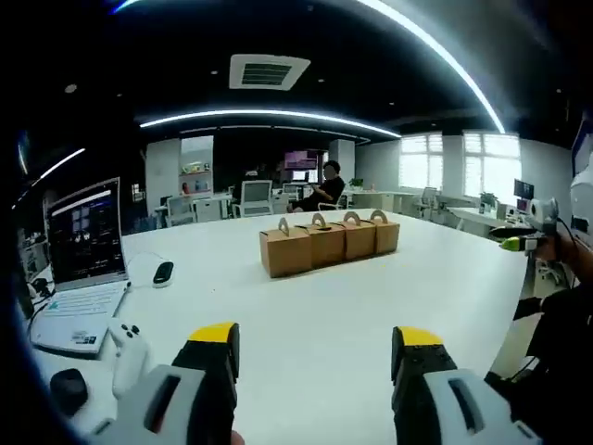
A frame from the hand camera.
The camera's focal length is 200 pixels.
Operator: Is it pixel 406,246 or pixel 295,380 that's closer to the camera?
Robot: pixel 295,380
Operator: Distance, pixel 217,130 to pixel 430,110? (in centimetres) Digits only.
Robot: 516
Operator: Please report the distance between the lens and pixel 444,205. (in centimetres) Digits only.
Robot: 406
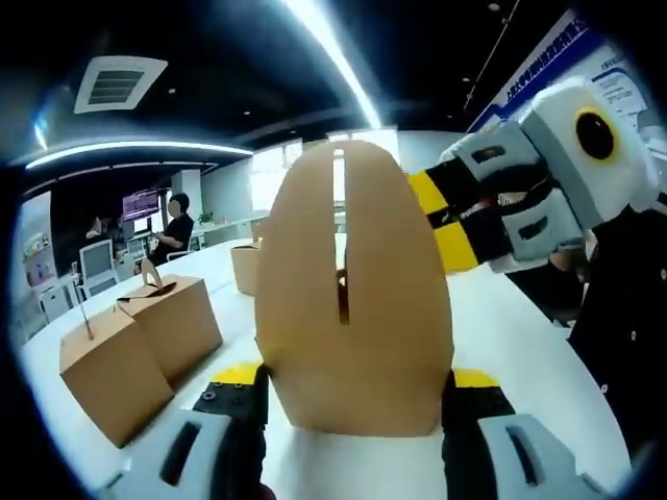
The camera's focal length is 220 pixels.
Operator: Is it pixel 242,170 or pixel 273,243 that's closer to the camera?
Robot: pixel 273,243
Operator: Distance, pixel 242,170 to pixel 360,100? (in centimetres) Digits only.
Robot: 366
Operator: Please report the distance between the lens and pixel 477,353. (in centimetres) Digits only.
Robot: 18
